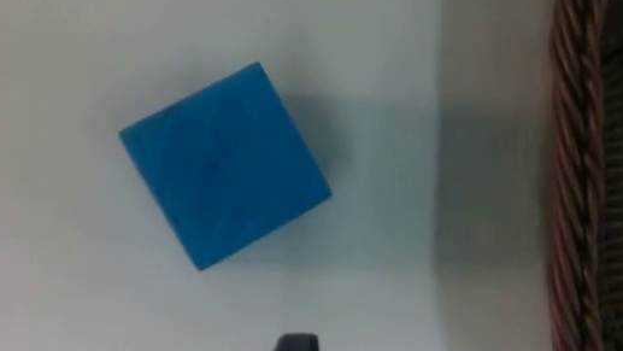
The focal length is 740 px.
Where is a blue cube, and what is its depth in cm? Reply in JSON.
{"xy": [224, 163], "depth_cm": 23.1}
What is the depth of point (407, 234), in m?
0.290
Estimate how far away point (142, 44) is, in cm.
27.3
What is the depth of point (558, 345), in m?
0.238
